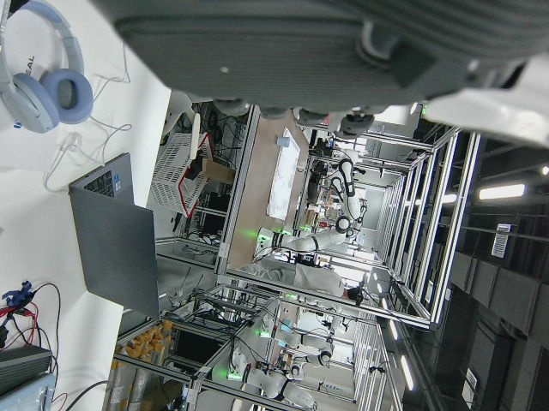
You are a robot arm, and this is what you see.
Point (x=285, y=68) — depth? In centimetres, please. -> 9.0
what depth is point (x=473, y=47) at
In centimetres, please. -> 7.0
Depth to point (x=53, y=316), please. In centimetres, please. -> 91.2
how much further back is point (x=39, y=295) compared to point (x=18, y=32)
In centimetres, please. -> 23.1
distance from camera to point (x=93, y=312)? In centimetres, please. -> 100.1
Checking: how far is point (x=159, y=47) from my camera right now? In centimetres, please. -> 9.0
